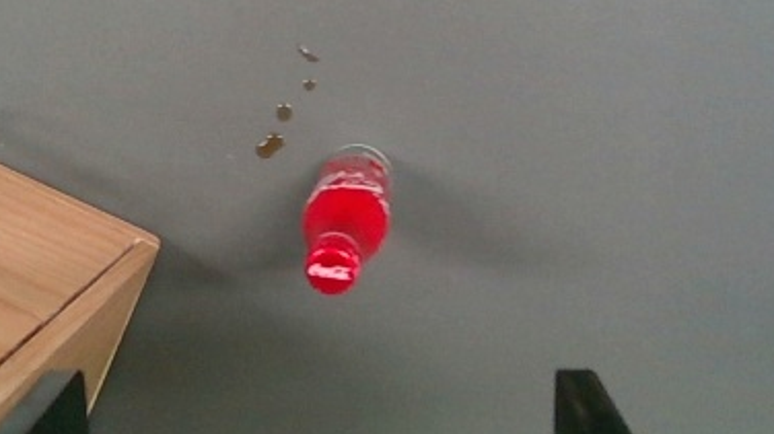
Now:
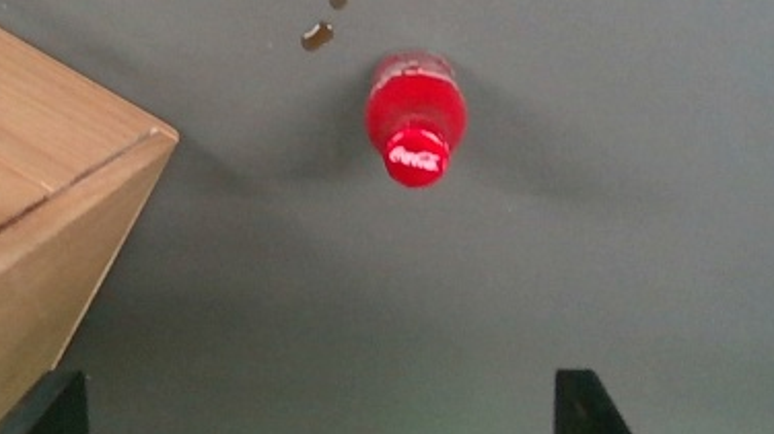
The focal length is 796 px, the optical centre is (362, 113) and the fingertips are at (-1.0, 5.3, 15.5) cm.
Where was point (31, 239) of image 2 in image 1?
[26, 368]
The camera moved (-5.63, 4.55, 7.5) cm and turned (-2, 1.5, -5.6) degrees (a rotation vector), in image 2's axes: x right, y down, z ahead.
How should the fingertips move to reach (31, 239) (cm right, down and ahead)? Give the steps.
Same point in image 1: (26, 368)
Lens distortion: small
Without the rotation = (26, 368) rotated by (2, -1.5, 5.6) degrees = (-17, 306)
Parallax in y = 306 - 239 = 67 px
Pixels from centre = 306 - 113 = 193 px
Depth = (focal length * move down - pixels from centre * move ahead) / parallax = (796 * 4.55 - 193 * 7.5) / 67 = (3621.8 - 1447.5) / 67 = 2174.3 / 67 = 32.5 cm
Right of the camera = (x - centre x) * depth / focal length = (31 - 362) * 32.5 / 796 = -13.5 cm
Down from the camera = (y - centre y) * depth / focal length = (239 - 113) * 32.5 / 796 = 5.1 cm
Offset = (right, down, depth) - fingertips = (-13.5, 5.1, 32.5) - (-1.0, 5.3, 15.5) = (-12.5, -0.2, 17.0) cm
Between the fingers? no
